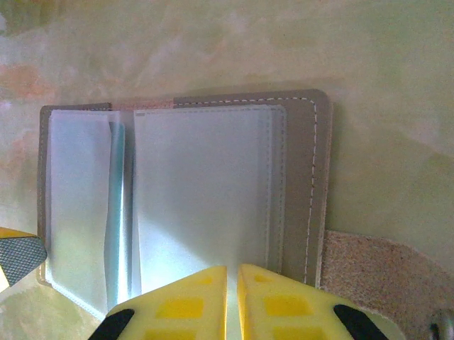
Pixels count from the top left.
Question: Depth reading at the card holder near 206,192? I need it in mm. Just the number.
Answer: 95

Question: Up-down offset from the TCP line to the card holder near 206,192, per the wrist camera? I need it in mm. Just the number. Count down as positive.
Answer: -25

Question: teleop check: sideways distance from claw to the card holder near 206,192? I need it in mm. Just the number. Positive means right.
Answer: -10

